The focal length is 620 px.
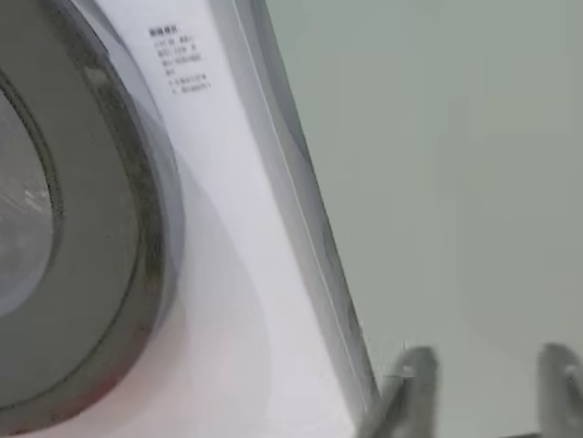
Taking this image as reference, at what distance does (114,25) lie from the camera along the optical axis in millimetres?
533

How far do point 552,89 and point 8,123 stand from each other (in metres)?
0.445

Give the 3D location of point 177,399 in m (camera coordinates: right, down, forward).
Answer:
(-0.113, 0.183, 0.666)

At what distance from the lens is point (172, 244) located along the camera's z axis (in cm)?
57.4

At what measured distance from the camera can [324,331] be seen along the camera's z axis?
1.999ft

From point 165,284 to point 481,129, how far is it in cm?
29.2

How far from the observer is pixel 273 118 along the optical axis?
1.797ft

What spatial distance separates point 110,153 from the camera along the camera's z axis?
0.529 metres

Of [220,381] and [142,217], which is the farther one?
[220,381]

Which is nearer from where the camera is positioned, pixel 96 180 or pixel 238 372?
pixel 96 180

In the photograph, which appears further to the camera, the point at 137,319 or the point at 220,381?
the point at 220,381

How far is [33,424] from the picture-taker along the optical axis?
0.647m

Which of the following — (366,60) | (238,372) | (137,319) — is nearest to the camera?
(366,60)

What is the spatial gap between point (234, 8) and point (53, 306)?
0.298 meters

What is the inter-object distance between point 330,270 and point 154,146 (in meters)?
0.178

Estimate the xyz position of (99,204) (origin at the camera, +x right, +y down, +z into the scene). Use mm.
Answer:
(-143, -8, 555)

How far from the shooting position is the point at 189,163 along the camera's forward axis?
0.564 metres

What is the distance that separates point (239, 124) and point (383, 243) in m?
0.155

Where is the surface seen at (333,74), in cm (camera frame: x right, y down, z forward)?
(3.5, -11.4, 52.5)

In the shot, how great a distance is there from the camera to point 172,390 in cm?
66.3

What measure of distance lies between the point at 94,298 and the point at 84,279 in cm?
1.7

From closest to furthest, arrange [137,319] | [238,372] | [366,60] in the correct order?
[366,60], [137,319], [238,372]

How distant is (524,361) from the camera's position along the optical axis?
0.593m
